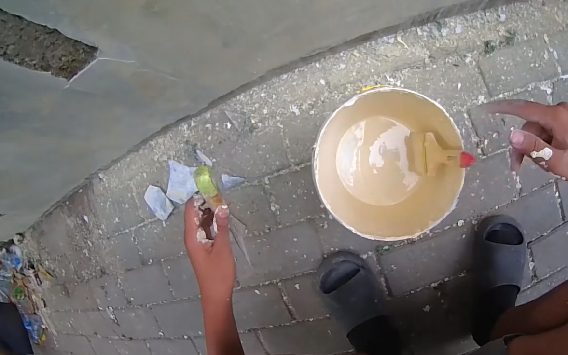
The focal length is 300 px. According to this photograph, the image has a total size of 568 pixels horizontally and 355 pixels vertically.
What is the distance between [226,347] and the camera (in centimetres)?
36.3

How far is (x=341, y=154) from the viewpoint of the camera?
0.534 meters

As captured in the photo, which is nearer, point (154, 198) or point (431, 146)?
point (431, 146)

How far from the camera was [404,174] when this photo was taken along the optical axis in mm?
505

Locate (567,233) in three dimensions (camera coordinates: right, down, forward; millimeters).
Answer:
(586, 139, 407)

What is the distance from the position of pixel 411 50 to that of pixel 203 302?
1.823 feet

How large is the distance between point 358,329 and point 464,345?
0.247 metres

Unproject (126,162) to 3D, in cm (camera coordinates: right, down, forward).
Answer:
(-39.8, -2.9, 66.7)

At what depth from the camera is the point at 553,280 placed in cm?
41.8

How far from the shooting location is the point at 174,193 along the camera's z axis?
635 millimetres

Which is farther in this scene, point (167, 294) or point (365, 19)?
point (167, 294)

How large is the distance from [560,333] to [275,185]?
1.725 feet

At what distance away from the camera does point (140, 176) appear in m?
0.665

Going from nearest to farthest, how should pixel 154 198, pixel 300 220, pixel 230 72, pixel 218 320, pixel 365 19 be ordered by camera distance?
1. pixel 218 320
2. pixel 365 19
3. pixel 230 72
4. pixel 300 220
5. pixel 154 198

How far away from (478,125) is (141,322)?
0.970m

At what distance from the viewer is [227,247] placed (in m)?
0.374

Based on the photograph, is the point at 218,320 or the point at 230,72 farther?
the point at 230,72

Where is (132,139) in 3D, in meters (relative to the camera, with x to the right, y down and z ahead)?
(-0.336, -0.073, 0.587)

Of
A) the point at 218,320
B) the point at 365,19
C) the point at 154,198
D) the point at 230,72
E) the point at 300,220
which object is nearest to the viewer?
the point at 218,320

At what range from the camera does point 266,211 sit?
596mm

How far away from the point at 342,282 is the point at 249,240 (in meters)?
0.205

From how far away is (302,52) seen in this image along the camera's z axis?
48.2cm

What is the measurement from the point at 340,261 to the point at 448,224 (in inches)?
8.58
